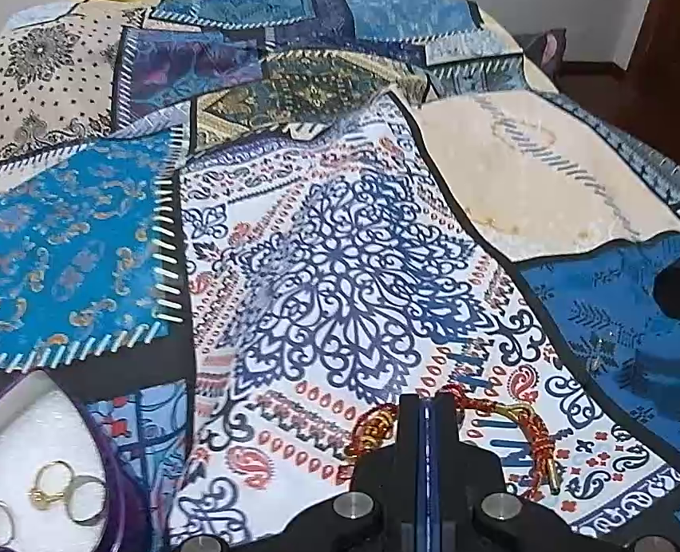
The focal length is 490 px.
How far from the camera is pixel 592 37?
70.49 inches

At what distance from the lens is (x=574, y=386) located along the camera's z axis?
0.176 m

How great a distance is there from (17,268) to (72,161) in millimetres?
139

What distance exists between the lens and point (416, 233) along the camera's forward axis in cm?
24.0

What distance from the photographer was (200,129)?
42.0 cm

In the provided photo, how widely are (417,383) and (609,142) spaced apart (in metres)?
0.291

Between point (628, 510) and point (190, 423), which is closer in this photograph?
point (628, 510)

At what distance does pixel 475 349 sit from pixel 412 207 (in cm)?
9.3

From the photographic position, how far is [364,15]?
25.90 inches

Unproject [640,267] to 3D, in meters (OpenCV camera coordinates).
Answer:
(0.161, -0.005, 0.230)

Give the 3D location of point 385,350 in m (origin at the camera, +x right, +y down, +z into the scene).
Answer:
(0.018, 0.029, 0.192)

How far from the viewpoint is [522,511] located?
0.075 metres

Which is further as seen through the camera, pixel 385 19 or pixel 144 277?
pixel 385 19

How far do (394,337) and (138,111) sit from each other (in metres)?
0.489

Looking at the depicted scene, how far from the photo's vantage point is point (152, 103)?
552 millimetres

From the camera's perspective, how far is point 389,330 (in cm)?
19.6

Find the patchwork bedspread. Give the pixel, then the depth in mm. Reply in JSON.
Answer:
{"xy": [347, 266], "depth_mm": 217}

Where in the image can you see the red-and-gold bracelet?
[527,429]

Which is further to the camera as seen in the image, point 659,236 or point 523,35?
point 523,35
